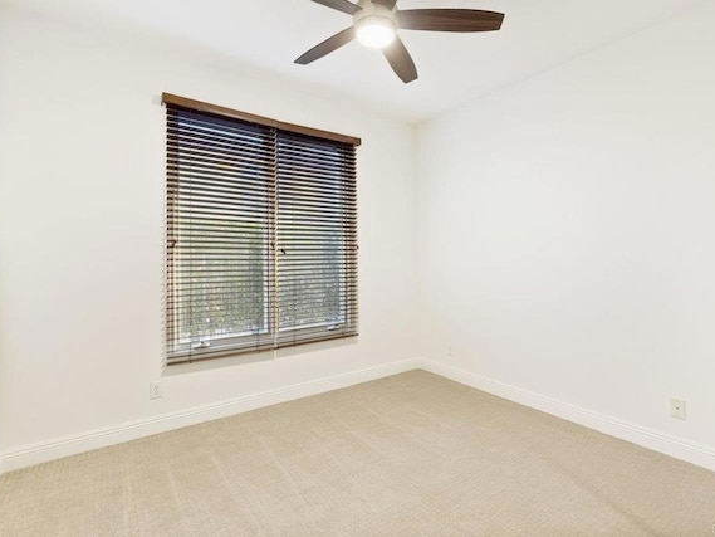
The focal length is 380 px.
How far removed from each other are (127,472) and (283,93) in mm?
2833

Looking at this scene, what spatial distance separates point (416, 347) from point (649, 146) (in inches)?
105

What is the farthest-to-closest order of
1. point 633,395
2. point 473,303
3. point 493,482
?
point 473,303
point 633,395
point 493,482

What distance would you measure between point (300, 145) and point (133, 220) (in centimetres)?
144

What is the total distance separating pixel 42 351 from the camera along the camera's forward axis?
2292mm

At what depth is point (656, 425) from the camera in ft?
7.44

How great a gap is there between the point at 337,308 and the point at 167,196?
5.46 ft

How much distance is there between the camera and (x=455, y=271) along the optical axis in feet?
11.9

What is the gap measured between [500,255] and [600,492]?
1824 mm

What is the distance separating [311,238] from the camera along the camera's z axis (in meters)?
3.34

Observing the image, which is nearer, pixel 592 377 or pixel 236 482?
pixel 236 482

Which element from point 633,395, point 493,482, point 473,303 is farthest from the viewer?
point 473,303

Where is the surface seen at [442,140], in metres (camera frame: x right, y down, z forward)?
(0.85, -1.27, 3.73)

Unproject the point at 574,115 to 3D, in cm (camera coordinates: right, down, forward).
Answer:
(155, -109, 266)

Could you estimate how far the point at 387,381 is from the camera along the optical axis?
364cm

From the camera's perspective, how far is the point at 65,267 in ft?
7.71

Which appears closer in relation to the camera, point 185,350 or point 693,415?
point 693,415

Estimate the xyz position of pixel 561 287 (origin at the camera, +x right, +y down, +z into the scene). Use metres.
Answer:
(1.51, 0.14, 2.77)

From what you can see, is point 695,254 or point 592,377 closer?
point 695,254

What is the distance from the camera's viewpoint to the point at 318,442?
248cm

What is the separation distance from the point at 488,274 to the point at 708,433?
173 cm

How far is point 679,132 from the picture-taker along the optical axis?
2158 mm

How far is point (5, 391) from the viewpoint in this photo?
220 centimetres
